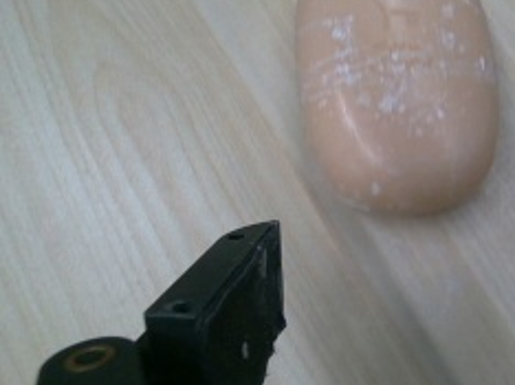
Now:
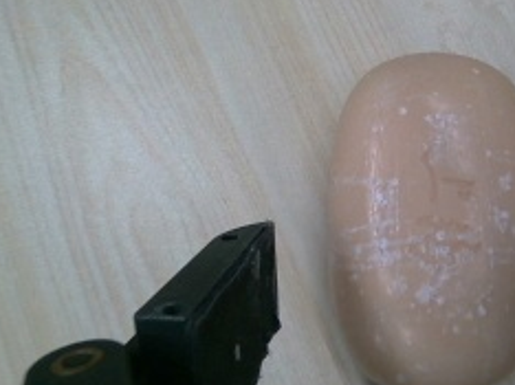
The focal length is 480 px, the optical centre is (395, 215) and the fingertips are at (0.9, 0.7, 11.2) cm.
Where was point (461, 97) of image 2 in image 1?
out of view
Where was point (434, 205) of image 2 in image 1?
[387, 32]
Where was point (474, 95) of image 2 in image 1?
out of view
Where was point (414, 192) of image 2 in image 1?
[368, 24]
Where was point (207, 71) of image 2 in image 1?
out of view
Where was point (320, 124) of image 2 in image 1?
[283, 13]
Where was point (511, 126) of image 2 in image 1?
out of view
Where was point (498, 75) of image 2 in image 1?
out of view
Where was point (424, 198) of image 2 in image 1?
[378, 28]
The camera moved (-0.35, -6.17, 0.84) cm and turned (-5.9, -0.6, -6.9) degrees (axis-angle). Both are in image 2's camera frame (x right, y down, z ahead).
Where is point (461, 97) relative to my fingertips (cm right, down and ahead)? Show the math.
Match in image 1: out of view, so can't triangulate
Depth by eye ≈ 12.6 cm
Right of the camera = (x - centre x) × depth / focal length = (461 - 395) × 12.6 / 480 = 1.7 cm
Down from the camera = (y - centre y) × depth / focal length = (97 - 215) × 12.6 / 480 = -3.1 cm
Offset = (right, down, depth) - fingertips = (1.7, -3.1, 12.6) - (0.9, 0.7, 11.2) = (0.8, -3.8, 1.4) cm
Between the fingers? no
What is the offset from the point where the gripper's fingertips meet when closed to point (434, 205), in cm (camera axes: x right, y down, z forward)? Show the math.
Match in image 1: (387, 32)
Lens distortion: small
Corrected for the turn = (387, 32) rotated by (5.9, 0.6, 6.9) degrees = (418, -26)
Disparity in y = -26 - 205 = -231 px
Pixels from centre = -26 - 215 = -241 px
Depth = (focal length × move down - pixels from centre × move ahead) / disparity = (480 × (-6.17) - (-241) × 0.84) / (-231) = (-2961.6 - (-202.44)) / (-231) = -2759.16 / (-231) = 11.9 cm
Right of the camera = (x - centre x) × depth / focal length = (434 - 395) × 11.9 / 480 = 1.0 cm
Down from the camera = (y - centre y) × depth / focal length = (205 - 215) × 11.9 / 480 = -0.2 cm
Offset = (right, down, depth) - fingertips = (1.0, -0.2, 11.9) - (0.9, 0.7, 11.2) = (0.1, -0.9, 0.7) cm
Between the fingers? maybe
